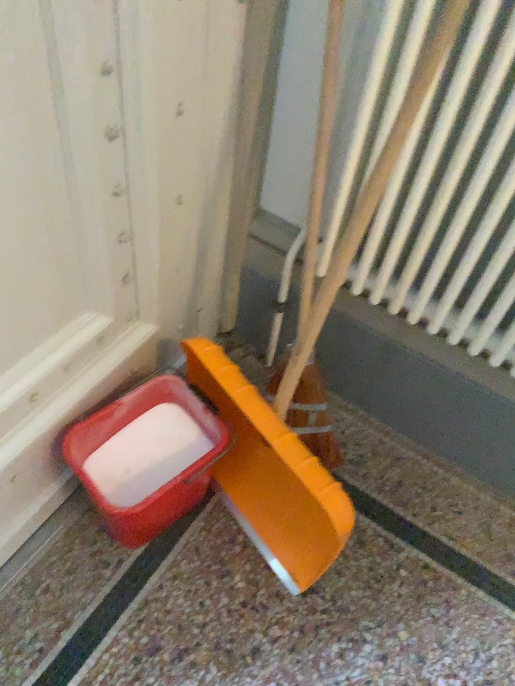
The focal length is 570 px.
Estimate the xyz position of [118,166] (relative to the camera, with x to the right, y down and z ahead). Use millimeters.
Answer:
(-235, -288, 963)

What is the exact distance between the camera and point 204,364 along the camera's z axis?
4.27ft

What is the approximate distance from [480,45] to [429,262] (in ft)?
1.34

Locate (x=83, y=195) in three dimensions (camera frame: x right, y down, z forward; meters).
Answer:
(-0.28, -0.23, 0.91)

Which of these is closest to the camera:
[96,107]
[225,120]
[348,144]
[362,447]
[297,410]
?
[96,107]

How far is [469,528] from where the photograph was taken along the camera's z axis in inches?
54.7

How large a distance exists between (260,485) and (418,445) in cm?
47

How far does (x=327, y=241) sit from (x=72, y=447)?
701mm

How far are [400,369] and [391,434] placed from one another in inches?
8.6

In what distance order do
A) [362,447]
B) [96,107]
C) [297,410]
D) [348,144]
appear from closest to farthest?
[96,107]
[348,144]
[297,410]
[362,447]

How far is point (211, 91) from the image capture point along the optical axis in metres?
1.07

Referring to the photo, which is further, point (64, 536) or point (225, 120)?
point (64, 536)

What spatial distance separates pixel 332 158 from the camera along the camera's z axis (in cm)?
113

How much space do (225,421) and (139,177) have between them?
0.59 metres

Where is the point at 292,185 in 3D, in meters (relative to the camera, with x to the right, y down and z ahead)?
(0.09, -0.36, 1.35)

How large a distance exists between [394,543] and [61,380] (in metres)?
0.85

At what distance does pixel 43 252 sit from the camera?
2.99ft

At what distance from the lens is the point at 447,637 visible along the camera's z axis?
1219 mm

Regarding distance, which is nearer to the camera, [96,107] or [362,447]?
[96,107]

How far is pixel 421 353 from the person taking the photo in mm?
1359

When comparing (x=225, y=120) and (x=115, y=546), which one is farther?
(x=115, y=546)

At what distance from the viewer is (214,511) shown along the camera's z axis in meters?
1.36

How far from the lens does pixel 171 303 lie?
4.41 ft
